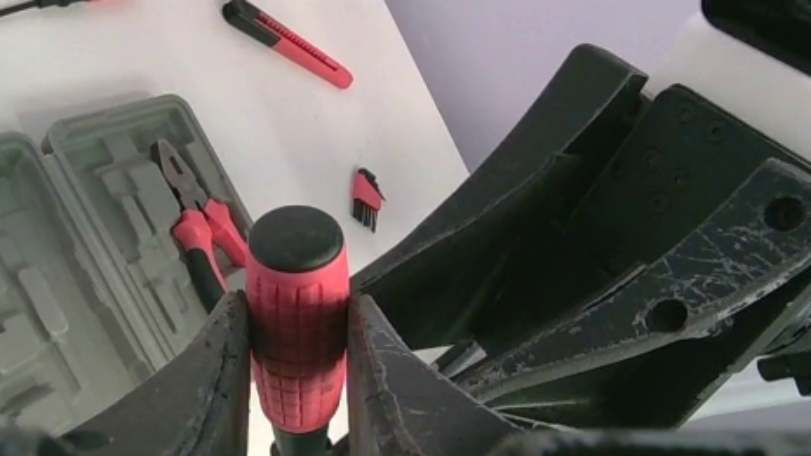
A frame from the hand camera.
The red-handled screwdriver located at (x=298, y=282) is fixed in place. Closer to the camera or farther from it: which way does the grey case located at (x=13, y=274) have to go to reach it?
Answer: closer
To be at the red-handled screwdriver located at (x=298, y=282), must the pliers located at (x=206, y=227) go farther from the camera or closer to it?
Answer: closer
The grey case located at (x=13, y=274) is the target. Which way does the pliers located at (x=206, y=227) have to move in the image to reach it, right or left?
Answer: left
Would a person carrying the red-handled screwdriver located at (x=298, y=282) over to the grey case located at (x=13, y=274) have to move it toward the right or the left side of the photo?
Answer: left
